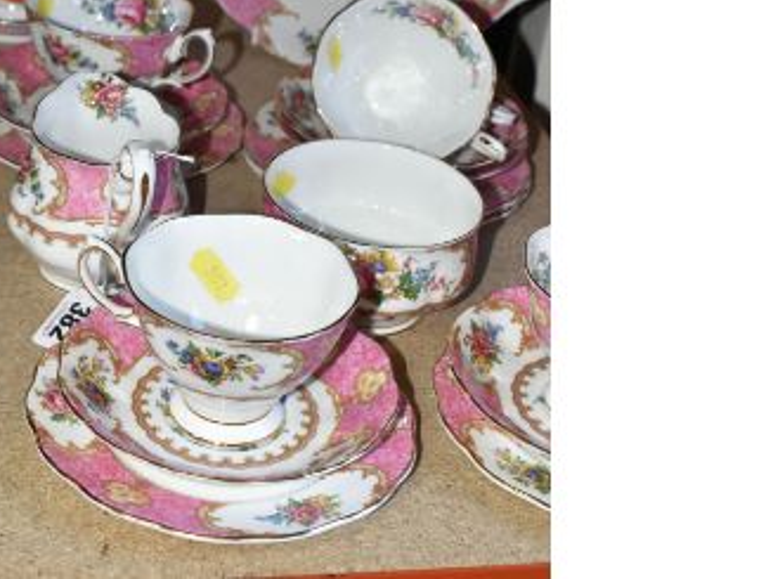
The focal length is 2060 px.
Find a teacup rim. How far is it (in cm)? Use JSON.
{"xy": [225, 336], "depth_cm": 81.4}
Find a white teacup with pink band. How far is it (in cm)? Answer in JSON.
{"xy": [228, 313], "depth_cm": 89.0}
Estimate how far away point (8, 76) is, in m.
1.121
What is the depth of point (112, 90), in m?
1.022
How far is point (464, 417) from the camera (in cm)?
89.0
